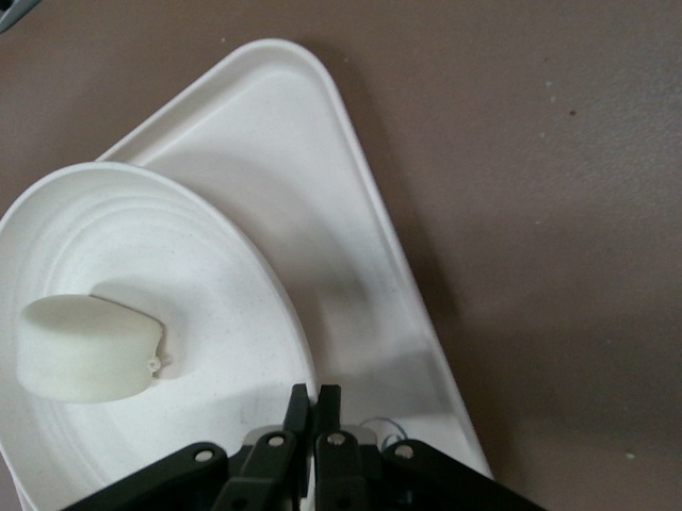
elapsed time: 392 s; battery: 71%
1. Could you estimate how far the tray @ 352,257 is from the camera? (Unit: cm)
Roughly 16.9 centimetres.
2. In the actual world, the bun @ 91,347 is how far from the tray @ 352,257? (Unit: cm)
Roughly 11.5 centimetres.
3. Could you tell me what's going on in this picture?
A black gripper reaches in from the bottom edge over a round white plate holding a pale, rounded object, with the plate resting on a white tray on a brown surface.
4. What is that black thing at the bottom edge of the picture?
It's a black mechanical gripper with metal screws.
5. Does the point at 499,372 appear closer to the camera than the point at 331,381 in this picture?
Yes.
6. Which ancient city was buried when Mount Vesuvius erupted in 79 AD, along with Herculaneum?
Pompeii was buried by that eruption.
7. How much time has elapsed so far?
392 s
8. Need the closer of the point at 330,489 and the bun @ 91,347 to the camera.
The point at 330,489.
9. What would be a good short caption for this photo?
Gripper above a plate and tray
